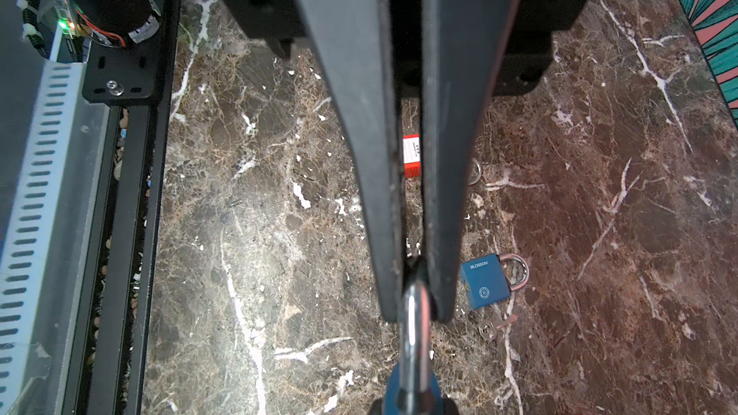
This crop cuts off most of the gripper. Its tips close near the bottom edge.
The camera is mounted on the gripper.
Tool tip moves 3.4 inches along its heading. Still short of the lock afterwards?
Yes.
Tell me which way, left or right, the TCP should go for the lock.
Right.
